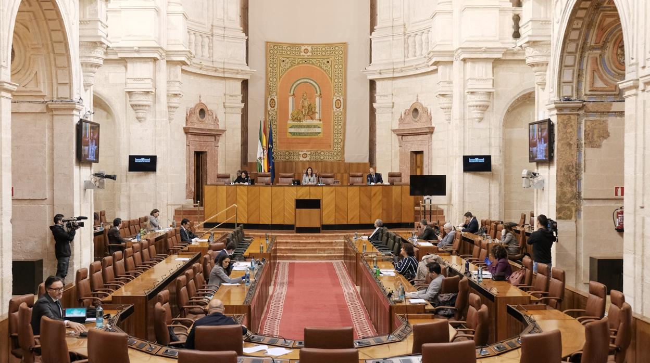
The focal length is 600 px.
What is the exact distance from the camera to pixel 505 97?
1750 cm

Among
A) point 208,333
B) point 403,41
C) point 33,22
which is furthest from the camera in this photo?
point 403,41

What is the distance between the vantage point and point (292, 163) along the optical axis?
22875 mm

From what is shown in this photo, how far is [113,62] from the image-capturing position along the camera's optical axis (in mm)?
17781

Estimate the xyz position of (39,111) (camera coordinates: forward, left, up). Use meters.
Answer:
(9.73, 4.63, 1.15)

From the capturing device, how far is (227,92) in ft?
71.6

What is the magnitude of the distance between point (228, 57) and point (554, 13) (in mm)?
13843

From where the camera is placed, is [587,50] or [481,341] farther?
[587,50]

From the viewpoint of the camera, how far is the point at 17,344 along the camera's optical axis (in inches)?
242

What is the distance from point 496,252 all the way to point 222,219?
1094cm

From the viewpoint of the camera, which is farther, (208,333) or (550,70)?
(550,70)

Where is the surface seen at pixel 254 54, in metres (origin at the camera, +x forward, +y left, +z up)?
(22.83, 2.67, 4.85)

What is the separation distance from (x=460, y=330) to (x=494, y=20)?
43.3 ft

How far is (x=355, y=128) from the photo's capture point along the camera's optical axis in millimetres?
23016

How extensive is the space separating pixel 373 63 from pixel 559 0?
12.5 metres

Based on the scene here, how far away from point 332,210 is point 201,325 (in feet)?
41.1

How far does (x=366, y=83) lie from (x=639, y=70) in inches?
636

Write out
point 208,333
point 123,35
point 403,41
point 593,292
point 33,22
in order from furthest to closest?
point 403,41
point 123,35
point 33,22
point 593,292
point 208,333

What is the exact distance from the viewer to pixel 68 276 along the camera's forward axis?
32.3 ft

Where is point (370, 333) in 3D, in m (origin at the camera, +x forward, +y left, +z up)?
(8.77, -0.67, -2.22)

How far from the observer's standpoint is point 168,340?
611 cm

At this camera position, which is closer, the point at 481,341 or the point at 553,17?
the point at 481,341

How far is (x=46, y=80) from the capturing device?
9688 millimetres
